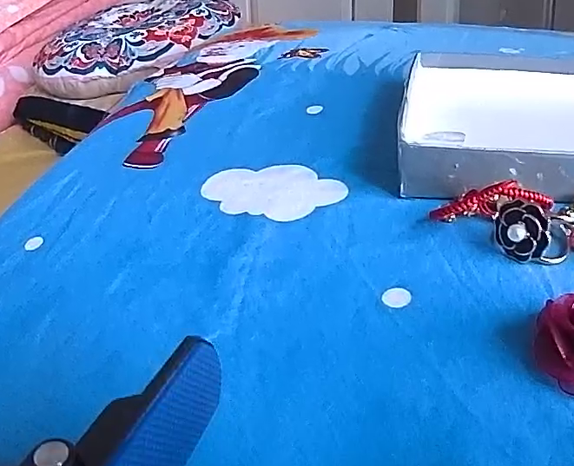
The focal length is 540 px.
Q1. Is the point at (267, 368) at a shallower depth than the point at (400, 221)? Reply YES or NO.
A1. YES

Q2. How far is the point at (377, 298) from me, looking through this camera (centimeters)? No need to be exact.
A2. 23

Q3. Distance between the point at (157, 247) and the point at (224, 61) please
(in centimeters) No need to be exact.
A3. 29

